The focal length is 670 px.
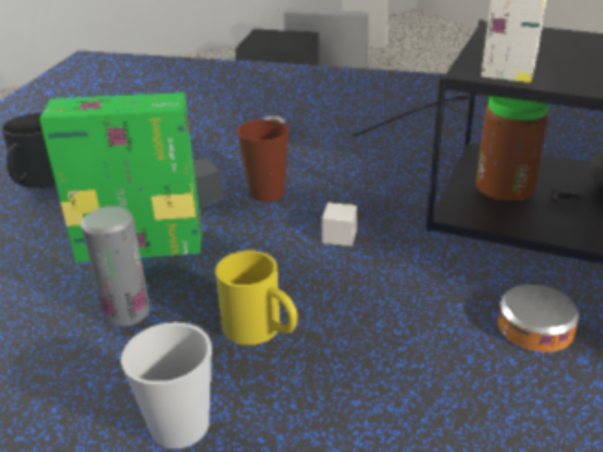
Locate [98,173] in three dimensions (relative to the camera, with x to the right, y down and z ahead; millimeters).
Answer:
(-245, -63, 828)

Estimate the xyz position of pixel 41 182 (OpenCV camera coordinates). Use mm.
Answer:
(-399, -67, 1059)

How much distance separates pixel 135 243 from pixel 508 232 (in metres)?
0.488

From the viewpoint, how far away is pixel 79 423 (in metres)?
0.668

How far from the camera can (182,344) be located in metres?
0.648

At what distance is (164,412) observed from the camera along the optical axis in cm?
60.1

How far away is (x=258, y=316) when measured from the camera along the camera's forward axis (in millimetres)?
734

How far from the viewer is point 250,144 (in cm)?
95.3

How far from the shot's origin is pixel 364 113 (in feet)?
4.221

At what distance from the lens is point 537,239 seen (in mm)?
883

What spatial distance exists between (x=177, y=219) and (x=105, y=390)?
24.8cm

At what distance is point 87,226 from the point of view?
718mm
